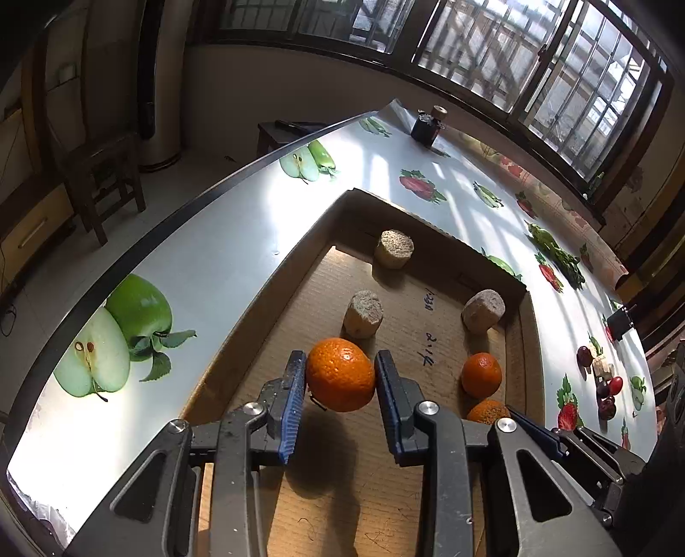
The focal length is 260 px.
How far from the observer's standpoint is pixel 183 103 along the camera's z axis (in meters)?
1.203

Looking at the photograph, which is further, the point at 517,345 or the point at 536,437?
the point at 517,345

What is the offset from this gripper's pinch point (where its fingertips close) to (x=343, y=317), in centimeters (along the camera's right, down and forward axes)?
(0.1, -1.5, 4.8)

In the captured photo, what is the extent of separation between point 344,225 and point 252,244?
0.082 metres

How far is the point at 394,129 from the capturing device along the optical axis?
485 millimetres

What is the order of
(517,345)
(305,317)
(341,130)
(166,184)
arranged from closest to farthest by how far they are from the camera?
(305,317) → (517,345) → (341,130) → (166,184)

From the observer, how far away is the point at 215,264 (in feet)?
0.541

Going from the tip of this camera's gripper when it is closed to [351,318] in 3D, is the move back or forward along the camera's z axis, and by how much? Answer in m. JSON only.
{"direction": "forward", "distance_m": 0.030}

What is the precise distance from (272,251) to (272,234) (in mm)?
17

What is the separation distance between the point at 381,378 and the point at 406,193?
279 mm

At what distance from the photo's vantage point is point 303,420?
5.14 inches

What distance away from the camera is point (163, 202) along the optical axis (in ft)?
3.772

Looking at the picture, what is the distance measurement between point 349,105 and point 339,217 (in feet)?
3.841

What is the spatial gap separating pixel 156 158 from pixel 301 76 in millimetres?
1039

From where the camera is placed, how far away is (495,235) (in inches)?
13.23

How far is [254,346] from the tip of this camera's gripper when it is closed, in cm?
5.0

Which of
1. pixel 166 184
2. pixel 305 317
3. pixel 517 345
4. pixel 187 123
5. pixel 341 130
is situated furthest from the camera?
pixel 187 123

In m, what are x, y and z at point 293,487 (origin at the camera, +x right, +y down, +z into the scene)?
(-0.025, 0.103, 0.106)

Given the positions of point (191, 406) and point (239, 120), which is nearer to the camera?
point (191, 406)

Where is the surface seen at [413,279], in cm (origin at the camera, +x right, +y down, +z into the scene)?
(6.2, -0.8, 22.0)

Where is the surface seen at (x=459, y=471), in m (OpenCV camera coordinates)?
(0.030, 0.046, 0.050)

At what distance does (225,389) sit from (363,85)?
4.299 feet

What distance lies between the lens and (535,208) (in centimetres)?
51.4

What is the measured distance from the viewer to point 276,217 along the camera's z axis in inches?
8.36

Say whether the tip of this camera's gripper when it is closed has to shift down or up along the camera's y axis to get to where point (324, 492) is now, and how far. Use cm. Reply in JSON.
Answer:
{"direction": "down", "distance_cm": 7.2}

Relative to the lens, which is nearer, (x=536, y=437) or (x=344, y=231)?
(x=536, y=437)

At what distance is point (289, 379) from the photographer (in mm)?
96
